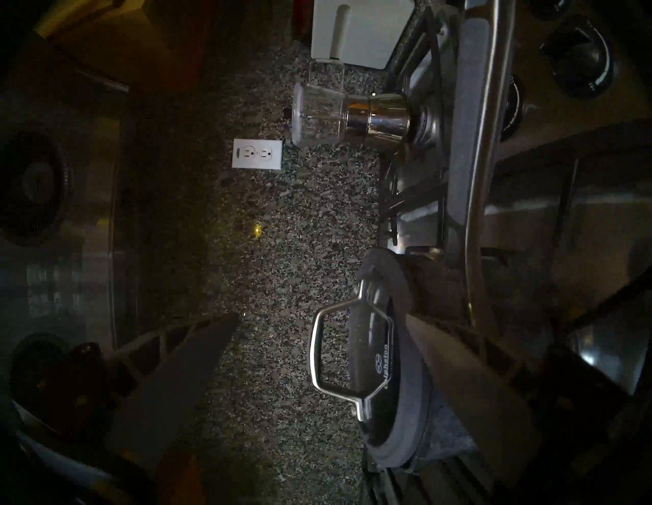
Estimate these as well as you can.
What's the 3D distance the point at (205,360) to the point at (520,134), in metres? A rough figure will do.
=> 0.27
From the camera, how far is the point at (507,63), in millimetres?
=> 67
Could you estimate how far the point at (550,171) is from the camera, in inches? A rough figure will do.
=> 6
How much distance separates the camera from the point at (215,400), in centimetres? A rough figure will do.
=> 56
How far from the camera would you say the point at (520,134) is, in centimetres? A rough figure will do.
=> 18
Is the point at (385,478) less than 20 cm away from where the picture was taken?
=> no
